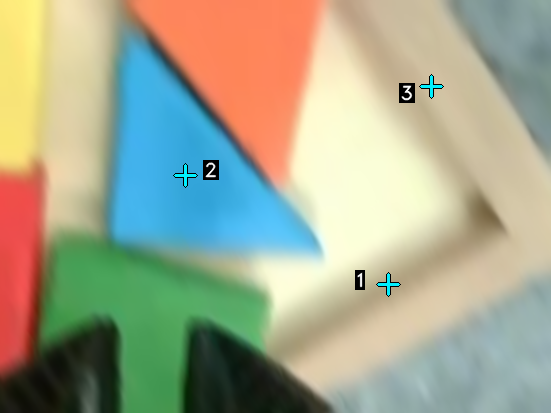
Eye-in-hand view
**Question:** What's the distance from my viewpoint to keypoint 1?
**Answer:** 151 millimetres

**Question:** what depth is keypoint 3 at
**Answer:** 132 millimetres

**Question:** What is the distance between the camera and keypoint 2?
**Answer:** 132 millimetres

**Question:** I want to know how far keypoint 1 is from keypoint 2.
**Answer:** 41 millimetres

